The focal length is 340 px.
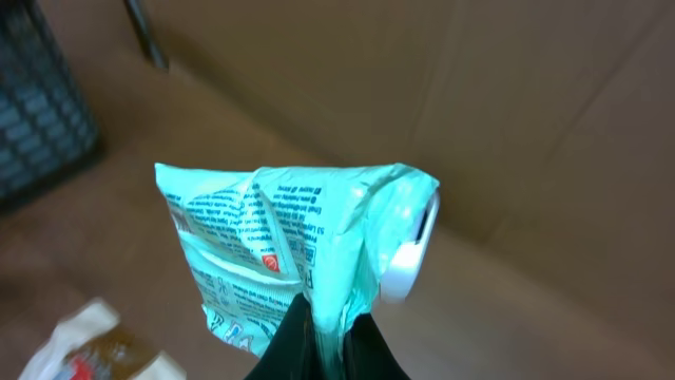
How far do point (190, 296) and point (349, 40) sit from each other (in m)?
0.379

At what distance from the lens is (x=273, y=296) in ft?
0.358

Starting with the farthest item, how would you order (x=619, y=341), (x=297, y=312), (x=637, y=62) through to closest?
1. (x=619, y=341)
2. (x=637, y=62)
3. (x=297, y=312)

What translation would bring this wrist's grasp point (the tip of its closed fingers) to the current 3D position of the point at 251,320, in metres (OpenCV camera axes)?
(-0.030, 0.013, 0.030)

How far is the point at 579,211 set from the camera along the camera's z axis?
1.219 feet

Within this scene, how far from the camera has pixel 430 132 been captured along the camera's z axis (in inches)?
17.07

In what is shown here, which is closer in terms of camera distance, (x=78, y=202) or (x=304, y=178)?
(x=304, y=178)

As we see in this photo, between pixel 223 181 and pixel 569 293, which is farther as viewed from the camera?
pixel 569 293

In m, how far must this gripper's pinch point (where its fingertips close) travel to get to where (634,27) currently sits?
0.315

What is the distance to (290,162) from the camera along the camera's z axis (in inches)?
22.99

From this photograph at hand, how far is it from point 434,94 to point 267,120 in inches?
13.80

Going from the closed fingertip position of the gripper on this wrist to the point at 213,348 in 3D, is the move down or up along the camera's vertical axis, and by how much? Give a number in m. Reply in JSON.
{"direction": "down", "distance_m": 0.152}

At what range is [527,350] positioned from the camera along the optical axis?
40.3 cm

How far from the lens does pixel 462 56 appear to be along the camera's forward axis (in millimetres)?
347

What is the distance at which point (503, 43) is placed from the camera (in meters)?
0.315

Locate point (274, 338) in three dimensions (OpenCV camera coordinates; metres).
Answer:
(-0.012, 0.030, 0.068)

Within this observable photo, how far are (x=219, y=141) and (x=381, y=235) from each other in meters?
0.578

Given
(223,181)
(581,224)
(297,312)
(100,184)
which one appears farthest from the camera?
(100,184)

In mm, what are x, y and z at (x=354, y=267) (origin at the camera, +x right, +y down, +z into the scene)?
(5, 19, 82)

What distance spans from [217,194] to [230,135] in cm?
54.1

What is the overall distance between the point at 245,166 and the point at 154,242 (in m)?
0.181

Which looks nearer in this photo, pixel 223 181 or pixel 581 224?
pixel 223 181

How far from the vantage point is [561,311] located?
0.432m

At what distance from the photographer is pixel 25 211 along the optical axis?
1.668ft

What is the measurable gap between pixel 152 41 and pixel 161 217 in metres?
0.484

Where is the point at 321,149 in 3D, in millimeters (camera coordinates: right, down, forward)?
(-23, -68, 599)

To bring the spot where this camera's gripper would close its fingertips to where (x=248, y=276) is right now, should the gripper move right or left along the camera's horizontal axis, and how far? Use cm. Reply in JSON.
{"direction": "left", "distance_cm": 2.8}
